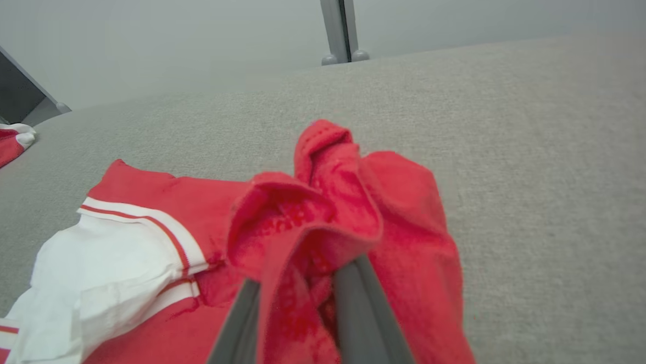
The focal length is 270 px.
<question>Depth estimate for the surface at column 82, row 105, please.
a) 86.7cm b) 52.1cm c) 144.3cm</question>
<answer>a) 86.7cm</answer>
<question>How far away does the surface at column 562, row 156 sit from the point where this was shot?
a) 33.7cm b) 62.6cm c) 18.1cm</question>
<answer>c) 18.1cm</answer>
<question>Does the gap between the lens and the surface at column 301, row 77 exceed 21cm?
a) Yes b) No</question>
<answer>a) Yes</answer>
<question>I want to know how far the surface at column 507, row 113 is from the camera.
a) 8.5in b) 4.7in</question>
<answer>a) 8.5in</answer>
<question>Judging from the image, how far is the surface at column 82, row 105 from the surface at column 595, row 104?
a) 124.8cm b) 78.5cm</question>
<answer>a) 124.8cm</answer>
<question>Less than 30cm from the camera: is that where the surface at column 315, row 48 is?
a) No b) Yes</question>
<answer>a) No</answer>
